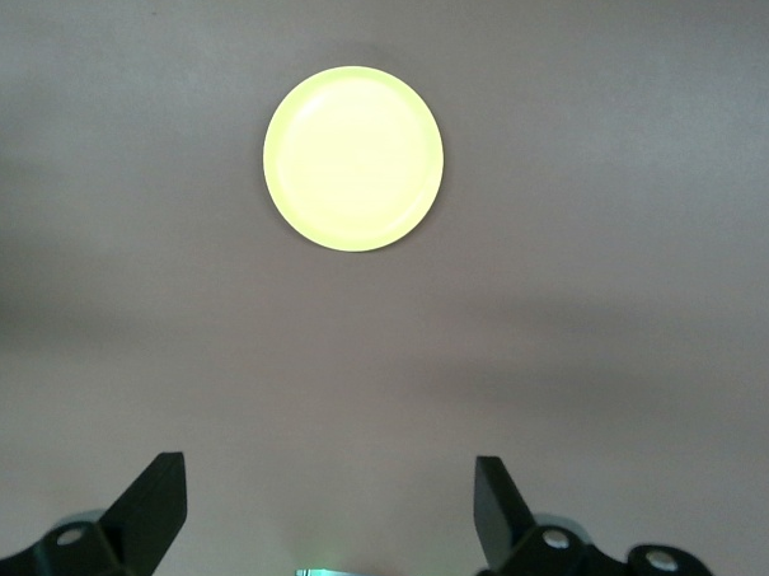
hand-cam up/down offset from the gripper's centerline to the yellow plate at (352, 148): Up 6.5 in
